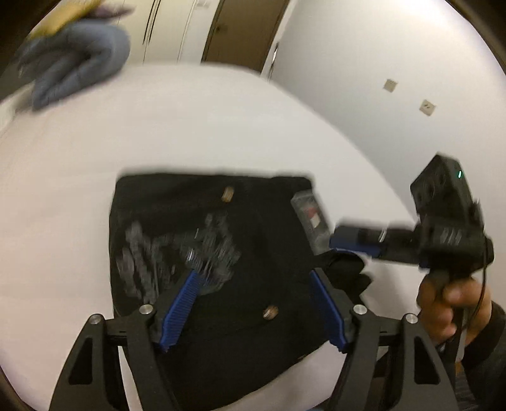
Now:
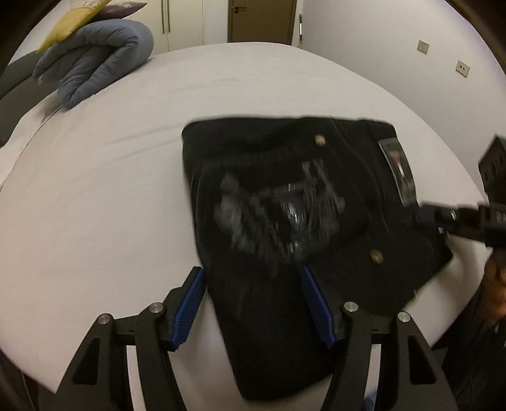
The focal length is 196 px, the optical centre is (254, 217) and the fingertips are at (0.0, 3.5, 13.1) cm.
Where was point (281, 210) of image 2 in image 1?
[179, 256]
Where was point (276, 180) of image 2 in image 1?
[179, 230]
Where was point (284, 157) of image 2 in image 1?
[190, 210]
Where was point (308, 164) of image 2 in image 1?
[212, 217]
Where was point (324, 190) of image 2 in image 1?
[223, 241]
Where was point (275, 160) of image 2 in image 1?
[181, 212]
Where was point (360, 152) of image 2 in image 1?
[267, 207]
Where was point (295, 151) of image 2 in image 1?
[201, 205]
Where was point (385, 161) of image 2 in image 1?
[296, 215]
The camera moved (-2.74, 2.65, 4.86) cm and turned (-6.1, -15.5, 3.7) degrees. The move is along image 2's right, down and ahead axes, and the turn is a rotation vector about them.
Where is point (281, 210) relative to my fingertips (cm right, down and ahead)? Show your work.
Match in image 1: (179, 256)
Lens distortion: too large to triangulate
Depth ≈ 13.2 cm
Right of the camera = (x - centre x) * depth / focal length = (281 - 254) * 13.2 / 196 = 1.8 cm
Down from the camera = (y - centre y) * depth / focal length = (210 - 217) * 13.2 / 196 = -0.5 cm
From the fingertips = (right, down, depth) - fingertips = (1.8, -0.5, 13.2) - (0.0, 3.5, 13.1) = (1.8, -4.0, 0.1) cm
Between the fingers? no
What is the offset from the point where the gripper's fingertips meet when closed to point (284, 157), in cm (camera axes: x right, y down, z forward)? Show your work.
Match in image 1: (190, 210)
Lens distortion: too large to triangulate
Depth ≈ 15.2 cm
Right of the camera ≈ 2.4 cm
Down from the camera ≈ -4.9 cm
From the fingertips = (right, down, depth) - fingertips = (2.4, -4.9, 15.2) - (0.0, 3.5, 13.1) = (2.4, -8.4, 2.1) cm
Between the fingers? no
